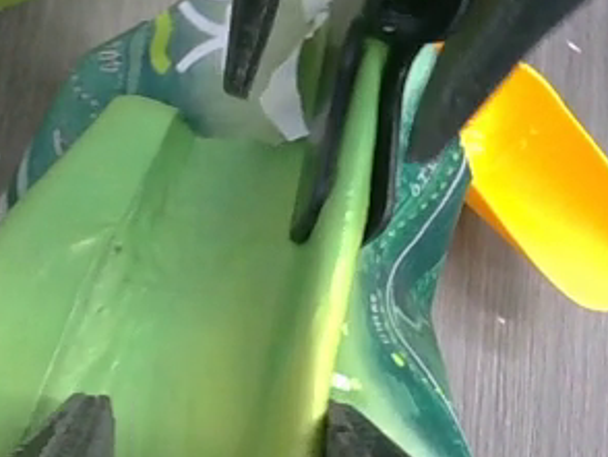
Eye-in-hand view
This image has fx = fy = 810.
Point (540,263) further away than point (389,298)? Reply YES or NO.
YES

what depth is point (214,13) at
Around 209mm

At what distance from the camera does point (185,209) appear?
Around 182mm

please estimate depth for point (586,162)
Around 373mm

